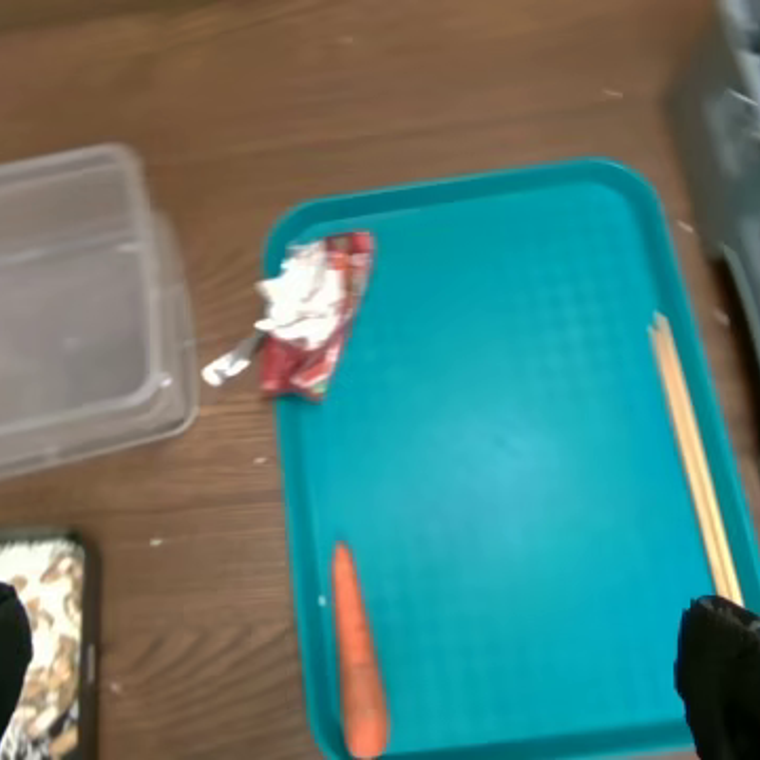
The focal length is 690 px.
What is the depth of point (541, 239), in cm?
52.5
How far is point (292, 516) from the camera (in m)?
0.47
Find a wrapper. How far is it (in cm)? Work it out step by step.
Pixel: (309, 319)
Edges: (260, 386), (360, 230)
Apparent size = √((360 - 260)² + (386 - 230)²) = 185 px
True size ≈ 13.6 cm
Depth = focal length · true size / apparent size = 690 · 13.6 / 185 = 50.7 cm
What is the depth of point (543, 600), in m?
0.45
